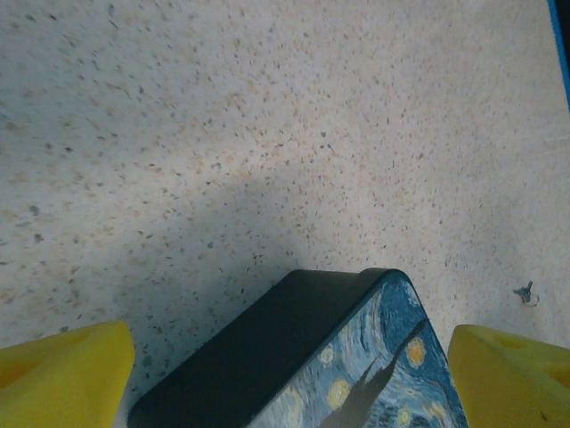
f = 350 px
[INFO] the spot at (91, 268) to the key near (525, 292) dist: 16.8 inches
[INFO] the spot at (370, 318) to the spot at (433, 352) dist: 1.8 inches
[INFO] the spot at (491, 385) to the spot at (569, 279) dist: 20.0 inches
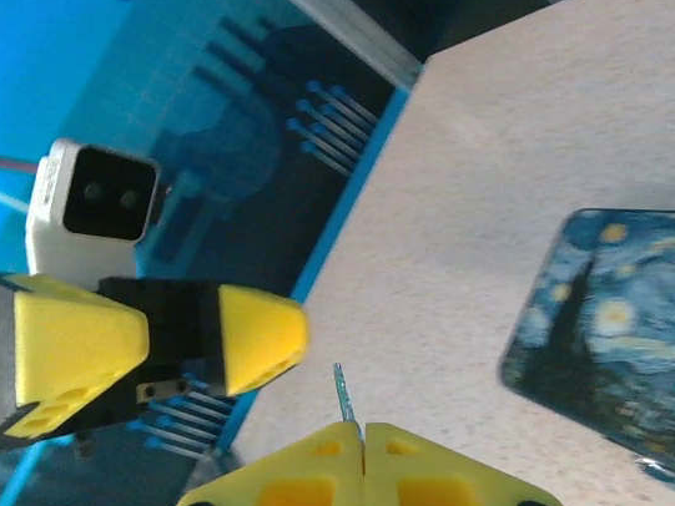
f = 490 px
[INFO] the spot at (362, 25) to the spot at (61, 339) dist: 31.2 inches
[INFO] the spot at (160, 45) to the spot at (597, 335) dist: 27.5 inches
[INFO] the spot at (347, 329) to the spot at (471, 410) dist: 9.6 inches
